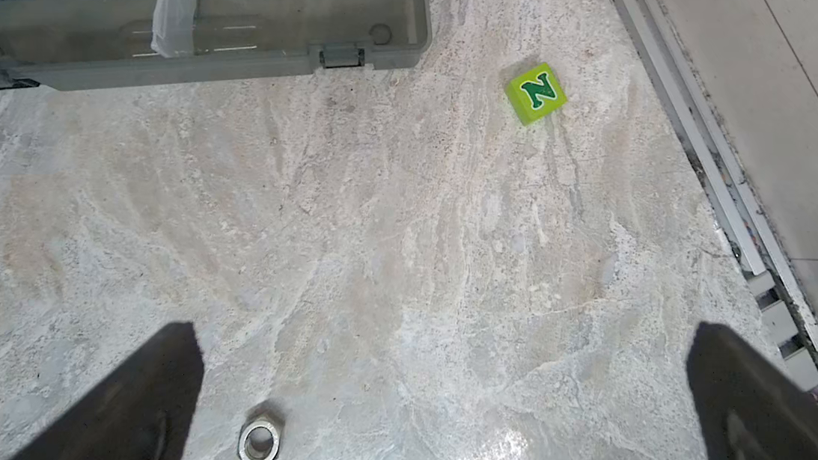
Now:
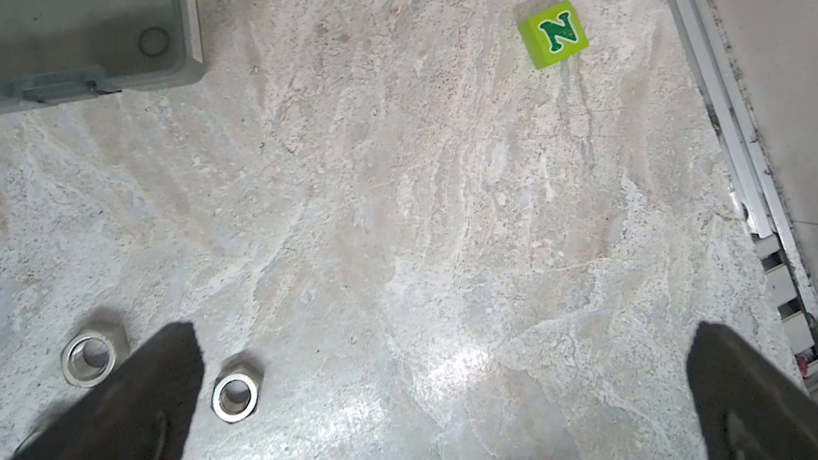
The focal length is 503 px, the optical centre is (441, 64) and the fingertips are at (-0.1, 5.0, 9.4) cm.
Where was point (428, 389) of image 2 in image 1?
[438, 434]
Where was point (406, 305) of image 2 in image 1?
[414, 351]
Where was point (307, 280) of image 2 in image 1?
[322, 331]
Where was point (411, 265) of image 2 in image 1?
[417, 313]
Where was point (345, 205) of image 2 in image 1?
[355, 258]
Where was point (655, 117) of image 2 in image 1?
[637, 163]
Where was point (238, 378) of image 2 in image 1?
[262, 425]
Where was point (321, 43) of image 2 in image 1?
[330, 114]
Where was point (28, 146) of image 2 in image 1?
[82, 219]
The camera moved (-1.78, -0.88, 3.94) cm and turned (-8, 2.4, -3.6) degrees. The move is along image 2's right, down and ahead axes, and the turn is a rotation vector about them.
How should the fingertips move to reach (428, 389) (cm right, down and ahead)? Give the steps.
Match in image 1: (438, 434)
Lens distortion: small
Corrected for the turn = (438, 434) rotated by (8, -2.4, 3.6) degrees = (399, 334)
Parallax in y = 334 − 389 = -55 px
Pixels from centre = 334 − 64 = 270 px
Depth = (focal length × move down − pixels from centre × move ahead) ÷ parallax = (503 × (-0.88) − 270 × 3.94) ÷ (-55) = (-442.64 − 1063.8) ÷ (-55) = -1506.44 ÷ (-55) = 27.4 cm
Right of the camera ≈ -0.7 cm
Down from the camera ≈ 16.5 cm
Offset = (right, down, depth) − fingertips = (-0.7, 16.5, 27.4) − (-0.1, 5.0, 9.4) = (-0.6, 11.5, 18.0) cm
If I closed now, would that point be between the fingertips? no
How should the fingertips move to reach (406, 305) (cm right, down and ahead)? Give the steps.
Match in image 1: (414, 351)
Lens distortion: small
Corrected for the turn = (414, 351) rotated by (8, -2.4, 3.6) degrees = (380, 262)
Parallax in y = 262 − 305 = -43 px
Pixels from centre = 262 − 64 = 198 px
Depth = (focal length × move down − pixels from centre × move ahead) ÷ parallax = (503 × (-0.88) − 198 × 3.94) ÷ (-43) = (-442.64 − 780.12) ÷ (-43) = -1222.76 ÷ (-43) = 28.4 cm
Right of the camera ≈ -2.0 cm
Down from the camera ≈ 12.7 cm
Offset = (right, down, depth) − fingertips = (-2.0, 12.7, 28.4) − (-0.1, 5.0, 9.4) = (-1.9, 7.7, 19.0) cm
If I closed now, would that point be between the fingertips? no
